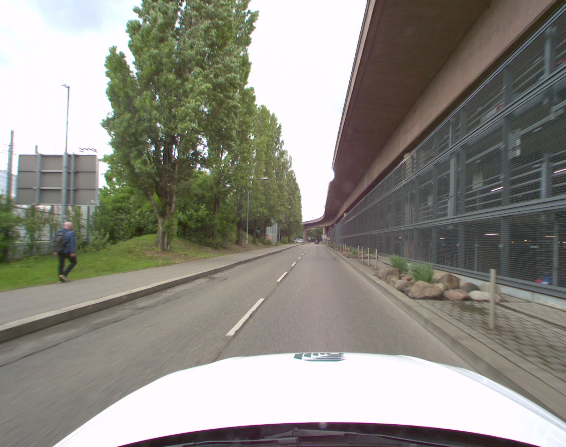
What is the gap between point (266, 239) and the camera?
59.4 metres

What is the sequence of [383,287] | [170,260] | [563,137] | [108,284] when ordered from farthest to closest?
[170,260], [108,284], [383,287], [563,137]

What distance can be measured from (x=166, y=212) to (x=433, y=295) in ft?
59.4

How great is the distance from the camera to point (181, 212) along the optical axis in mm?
26522

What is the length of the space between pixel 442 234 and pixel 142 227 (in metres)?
22.7

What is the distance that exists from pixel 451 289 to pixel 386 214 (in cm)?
1583

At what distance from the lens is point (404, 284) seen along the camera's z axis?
7589 millimetres

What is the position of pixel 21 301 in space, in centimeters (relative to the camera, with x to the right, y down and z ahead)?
(-548, 167, 707)

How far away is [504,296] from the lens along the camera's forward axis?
6.90 metres

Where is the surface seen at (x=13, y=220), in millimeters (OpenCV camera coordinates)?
(-10081, -75, 12776)

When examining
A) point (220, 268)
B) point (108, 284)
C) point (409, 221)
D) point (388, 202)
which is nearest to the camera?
point (108, 284)

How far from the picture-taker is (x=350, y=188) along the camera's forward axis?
168 ft

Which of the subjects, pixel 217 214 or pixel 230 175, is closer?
pixel 230 175

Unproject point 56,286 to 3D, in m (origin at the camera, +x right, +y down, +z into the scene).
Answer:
(-6.32, 1.79, 9.33)

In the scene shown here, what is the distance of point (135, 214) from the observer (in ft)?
87.7

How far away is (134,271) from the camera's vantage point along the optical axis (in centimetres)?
1363

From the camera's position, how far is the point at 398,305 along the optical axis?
6694 mm

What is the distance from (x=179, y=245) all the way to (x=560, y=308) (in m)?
24.2

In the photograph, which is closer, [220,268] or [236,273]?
[236,273]

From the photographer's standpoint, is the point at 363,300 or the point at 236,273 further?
the point at 236,273

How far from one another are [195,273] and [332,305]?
7084 mm

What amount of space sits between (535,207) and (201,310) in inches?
302

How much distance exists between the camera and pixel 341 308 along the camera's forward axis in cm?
653
